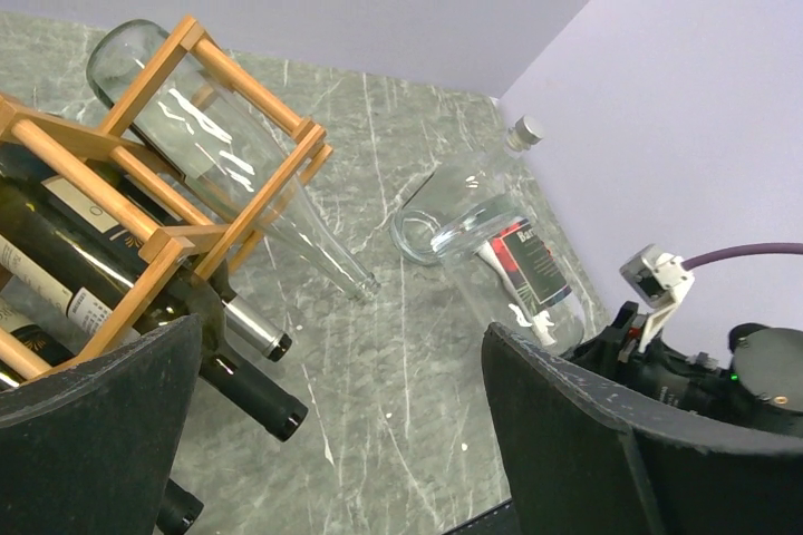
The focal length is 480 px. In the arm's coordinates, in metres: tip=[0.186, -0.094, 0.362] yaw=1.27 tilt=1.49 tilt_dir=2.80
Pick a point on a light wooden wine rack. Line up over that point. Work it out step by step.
Light wooden wine rack: at (185, 239)
Where the gripper would land: (161, 495)
Error right in the image ≈ -0.045 m (as if seen from straight overhead; perspective puts the point's pixel right of the landing spot)
Error up in the image ≈ 0.099 m
Image right, in the arm's axes = (cos(yaw), sin(yaw)) = (cos(1.27), sin(1.27)) = (0.296, 0.955)
Image up, in the arm's axes = (-sin(yaw), cos(yaw)) = (-0.955, 0.296)
Move = error right * image right + error up * image up = -0.045 * (0.296, 0.955) + 0.099 * (-0.955, 0.296) = (-0.108, -0.014) m
New position = tip + move = (0.186, -0.094) + (-0.108, -0.014) = (0.078, -0.108) m
Distance to move = sqrt((-0.108)^2 + (-0.014)^2) = 0.109 m
Lined up already (within 0.02 m)? 0.109 >= 0.02, so no
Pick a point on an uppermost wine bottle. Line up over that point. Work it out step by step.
Uppermost wine bottle: at (195, 123)
Where the gripper would land: (161, 495)
Error right in the image ≈ -0.060 m (as if seen from straight overhead; perspective puts the point's pixel right of the landing spot)
Error up in the image ≈ 0.243 m
Image right, in the arm's axes = (cos(yaw), sin(yaw)) = (cos(1.27), sin(1.27)) = (0.296, 0.955)
Image up, in the arm's axes = (-sin(yaw), cos(yaw)) = (-0.955, 0.296)
Move = error right * image right + error up * image up = -0.060 * (0.296, 0.955) + 0.243 * (-0.955, 0.296) = (-0.250, 0.015) m
New position = tip + move = (0.186, -0.094) + (-0.250, 0.015) = (-0.064, -0.079) m
Distance to move = sqrt((-0.250)^2 + 0.015^2) = 0.250 m
Lined up already (within 0.02 m)? 0.250 >= 0.02, so no
